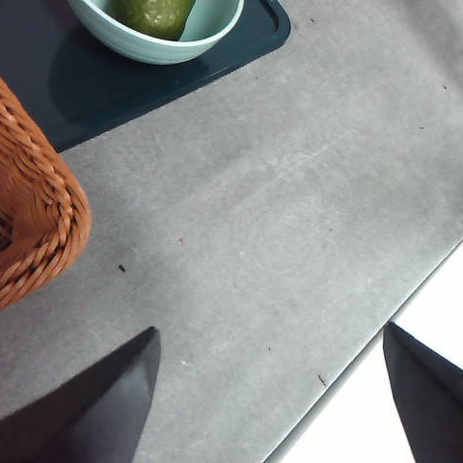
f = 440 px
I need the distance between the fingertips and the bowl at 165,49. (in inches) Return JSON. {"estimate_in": 9.1}
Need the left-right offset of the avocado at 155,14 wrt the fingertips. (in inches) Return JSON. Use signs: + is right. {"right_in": -3.2}
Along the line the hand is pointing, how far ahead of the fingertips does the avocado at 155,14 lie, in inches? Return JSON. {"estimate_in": 8.9}
